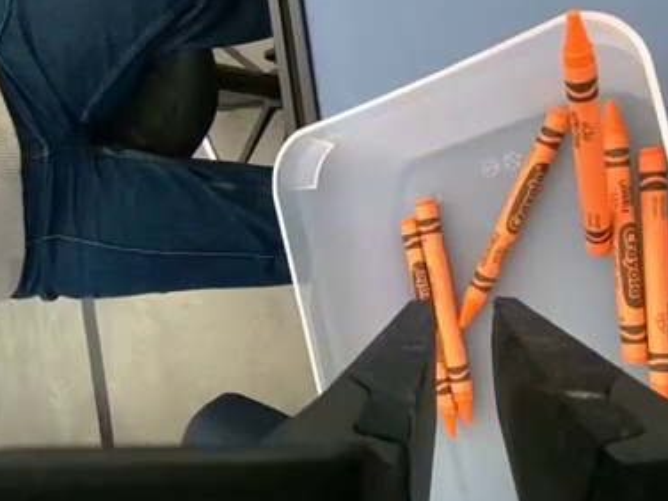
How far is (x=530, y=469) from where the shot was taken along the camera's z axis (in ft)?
0.273

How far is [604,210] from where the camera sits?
7.28 inches

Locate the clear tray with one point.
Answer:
(363, 189)

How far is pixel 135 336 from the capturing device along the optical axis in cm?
174.6

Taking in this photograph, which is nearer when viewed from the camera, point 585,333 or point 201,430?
point 585,333

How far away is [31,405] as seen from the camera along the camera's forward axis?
85.10 inches

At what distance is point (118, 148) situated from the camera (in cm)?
72.7

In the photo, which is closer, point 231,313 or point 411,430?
point 411,430

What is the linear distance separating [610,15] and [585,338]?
0.383 feet

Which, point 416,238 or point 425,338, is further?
point 416,238

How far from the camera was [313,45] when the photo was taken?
275 mm

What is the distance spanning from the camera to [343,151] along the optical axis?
211mm

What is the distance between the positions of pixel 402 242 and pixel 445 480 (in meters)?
0.099

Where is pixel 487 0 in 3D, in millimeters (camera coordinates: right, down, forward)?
(60, -98, 218)

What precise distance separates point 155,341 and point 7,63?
45.21 inches

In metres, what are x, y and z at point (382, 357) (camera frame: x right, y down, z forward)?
(0.007, 0.014, 0.076)

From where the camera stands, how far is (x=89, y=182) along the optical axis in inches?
27.47

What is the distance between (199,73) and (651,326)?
0.632 m
